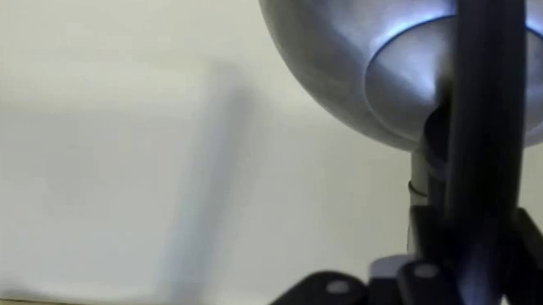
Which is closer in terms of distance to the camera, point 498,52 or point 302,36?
point 498,52

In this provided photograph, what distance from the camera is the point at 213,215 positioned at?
391mm

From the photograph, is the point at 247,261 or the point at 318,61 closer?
the point at 318,61

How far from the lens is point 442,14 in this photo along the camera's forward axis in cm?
16.0

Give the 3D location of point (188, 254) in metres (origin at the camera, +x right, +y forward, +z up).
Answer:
(-0.053, 0.399, -0.068)

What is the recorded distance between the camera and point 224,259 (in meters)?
0.40

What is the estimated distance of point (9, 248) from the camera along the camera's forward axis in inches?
16.86

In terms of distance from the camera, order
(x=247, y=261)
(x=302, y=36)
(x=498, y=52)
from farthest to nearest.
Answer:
(x=247, y=261) > (x=302, y=36) > (x=498, y=52)

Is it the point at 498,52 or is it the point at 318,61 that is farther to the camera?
the point at 318,61

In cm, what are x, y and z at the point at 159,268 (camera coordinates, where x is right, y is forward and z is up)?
(-7.2, 40.5, -7.7)

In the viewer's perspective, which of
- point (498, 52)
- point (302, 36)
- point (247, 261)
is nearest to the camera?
point (498, 52)

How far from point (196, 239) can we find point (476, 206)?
285 mm

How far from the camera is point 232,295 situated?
0.40m

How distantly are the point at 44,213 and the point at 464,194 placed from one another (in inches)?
13.65

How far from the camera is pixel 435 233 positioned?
0.471ft

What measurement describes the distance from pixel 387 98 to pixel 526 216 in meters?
0.06

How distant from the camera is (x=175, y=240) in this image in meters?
0.40

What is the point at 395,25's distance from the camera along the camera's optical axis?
165 millimetres

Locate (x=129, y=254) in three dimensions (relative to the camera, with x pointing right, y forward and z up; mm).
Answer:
(-93, 409, -68)

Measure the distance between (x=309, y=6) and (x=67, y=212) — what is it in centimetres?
29.2

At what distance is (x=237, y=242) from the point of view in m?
0.39
